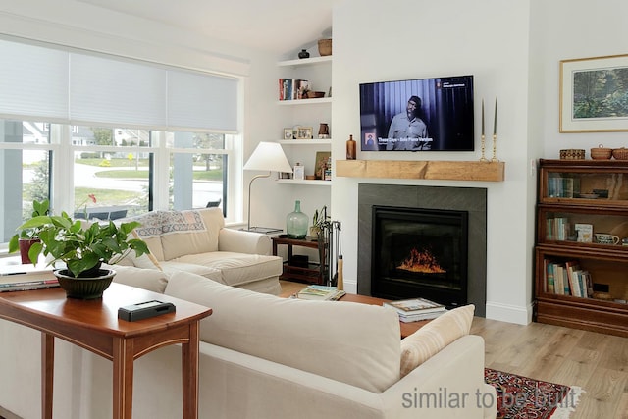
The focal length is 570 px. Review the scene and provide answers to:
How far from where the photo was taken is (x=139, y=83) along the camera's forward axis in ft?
16.6

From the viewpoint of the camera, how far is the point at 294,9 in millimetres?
5391

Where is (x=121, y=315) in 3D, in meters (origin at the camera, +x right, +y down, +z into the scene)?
(-0.55, 0.30, 1.62)

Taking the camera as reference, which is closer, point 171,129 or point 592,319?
point 592,319

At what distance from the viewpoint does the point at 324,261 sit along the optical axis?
5602 millimetres

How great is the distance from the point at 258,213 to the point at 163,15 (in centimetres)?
229

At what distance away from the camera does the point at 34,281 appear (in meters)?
2.08

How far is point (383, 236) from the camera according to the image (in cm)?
530

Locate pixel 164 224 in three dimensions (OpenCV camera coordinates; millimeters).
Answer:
(-1299, 128, 4922)

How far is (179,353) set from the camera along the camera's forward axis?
1.83 meters

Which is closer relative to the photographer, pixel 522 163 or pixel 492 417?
pixel 492 417

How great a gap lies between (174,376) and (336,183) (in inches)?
152

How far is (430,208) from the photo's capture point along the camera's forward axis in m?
4.98

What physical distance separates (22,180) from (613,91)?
15.4 feet

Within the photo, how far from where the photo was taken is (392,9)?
509 cm

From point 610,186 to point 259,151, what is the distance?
10.3 feet

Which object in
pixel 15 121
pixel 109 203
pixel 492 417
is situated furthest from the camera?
pixel 109 203

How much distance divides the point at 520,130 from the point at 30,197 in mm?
3869

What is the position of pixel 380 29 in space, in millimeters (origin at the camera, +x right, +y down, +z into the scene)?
(605, -1639, 5176)

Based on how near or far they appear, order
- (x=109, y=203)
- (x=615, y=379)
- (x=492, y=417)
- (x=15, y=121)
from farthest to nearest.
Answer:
(x=109, y=203)
(x=15, y=121)
(x=615, y=379)
(x=492, y=417)

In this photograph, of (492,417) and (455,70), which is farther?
(455,70)

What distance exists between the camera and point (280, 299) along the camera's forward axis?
1.84 m

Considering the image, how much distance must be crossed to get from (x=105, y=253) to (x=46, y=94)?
3.04 meters
